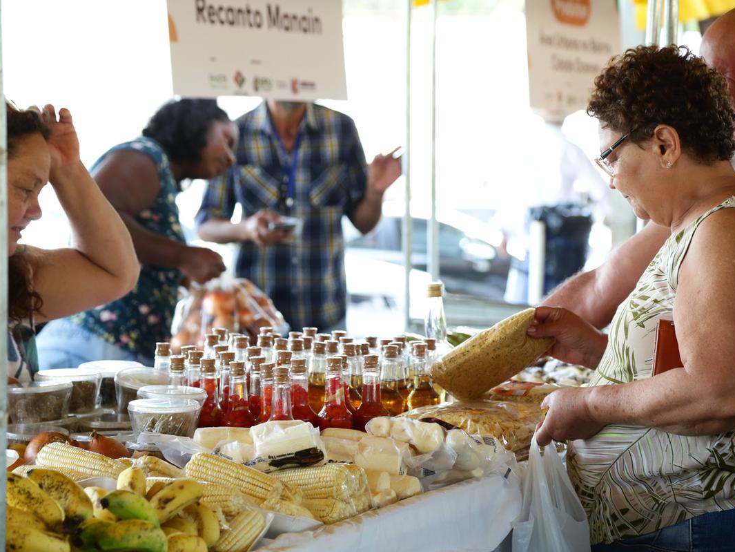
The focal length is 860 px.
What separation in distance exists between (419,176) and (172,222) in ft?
26.3

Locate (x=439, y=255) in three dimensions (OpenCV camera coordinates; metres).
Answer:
(0.79, -0.23, 9.38)

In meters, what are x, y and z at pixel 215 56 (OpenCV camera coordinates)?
(-0.58, -0.83, 3.27)

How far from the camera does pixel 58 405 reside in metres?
1.85

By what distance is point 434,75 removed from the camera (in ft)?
13.3

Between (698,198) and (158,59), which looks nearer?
(698,198)

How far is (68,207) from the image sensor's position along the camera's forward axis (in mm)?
2497

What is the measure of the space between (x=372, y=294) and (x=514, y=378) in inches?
263

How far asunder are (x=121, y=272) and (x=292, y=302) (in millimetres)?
2076

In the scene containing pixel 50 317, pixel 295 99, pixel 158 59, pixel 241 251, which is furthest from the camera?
pixel 158 59

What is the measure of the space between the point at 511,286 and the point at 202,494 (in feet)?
21.2

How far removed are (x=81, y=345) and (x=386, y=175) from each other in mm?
1772

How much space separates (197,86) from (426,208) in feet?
22.9

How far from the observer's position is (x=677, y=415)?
5.00 ft

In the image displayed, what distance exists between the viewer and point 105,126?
862 cm

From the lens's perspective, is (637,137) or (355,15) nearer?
(637,137)

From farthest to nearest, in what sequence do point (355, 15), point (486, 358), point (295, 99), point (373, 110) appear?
point (373, 110)
point (355, 15)
point (295, 99)
point (486, 358)

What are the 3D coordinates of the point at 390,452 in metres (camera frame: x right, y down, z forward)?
(0.04, 0.32, 1.57)

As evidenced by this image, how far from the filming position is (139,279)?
3.68 meters

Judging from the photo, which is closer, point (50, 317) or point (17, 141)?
point (17, 141)

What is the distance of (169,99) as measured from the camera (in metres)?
4.22

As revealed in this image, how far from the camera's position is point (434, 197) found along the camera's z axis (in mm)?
4193

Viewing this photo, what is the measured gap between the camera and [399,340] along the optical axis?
216 centimetres
